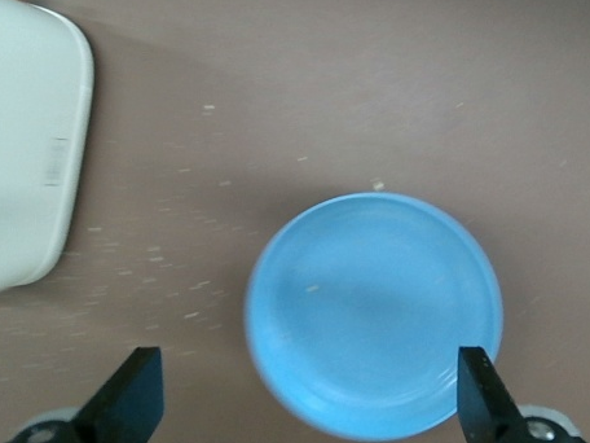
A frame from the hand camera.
State whether the blue plate at (369, 292) appears left or right of the gripper. Right, judging by the image.
The blue plate at (369, 292): how far in front of the fingers, along the direction the hand points? Looks like 0.245 m.
